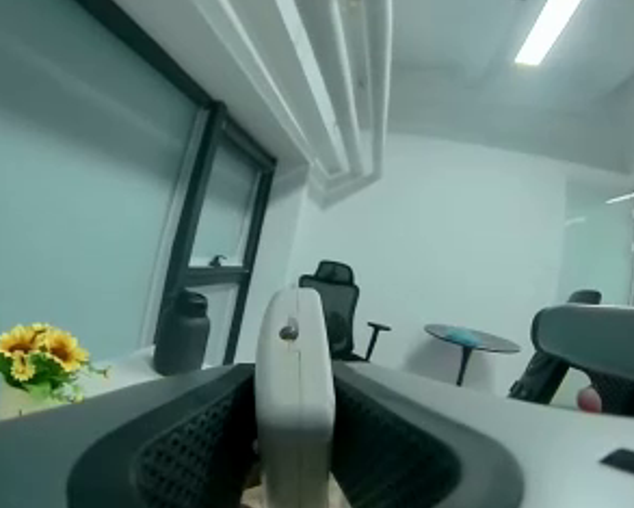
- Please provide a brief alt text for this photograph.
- Gripper-mounted camera view of an office interior
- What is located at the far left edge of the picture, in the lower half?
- Yellow sunflower-like flowers
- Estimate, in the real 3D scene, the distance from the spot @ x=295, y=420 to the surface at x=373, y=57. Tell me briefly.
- Roughly 1.47 m.
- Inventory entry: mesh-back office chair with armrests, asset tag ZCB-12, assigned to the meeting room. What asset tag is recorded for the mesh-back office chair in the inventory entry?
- ZCB-12
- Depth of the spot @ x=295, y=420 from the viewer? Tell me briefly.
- Somewhere near 0.09 m.
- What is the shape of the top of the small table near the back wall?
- The tabletop is round.
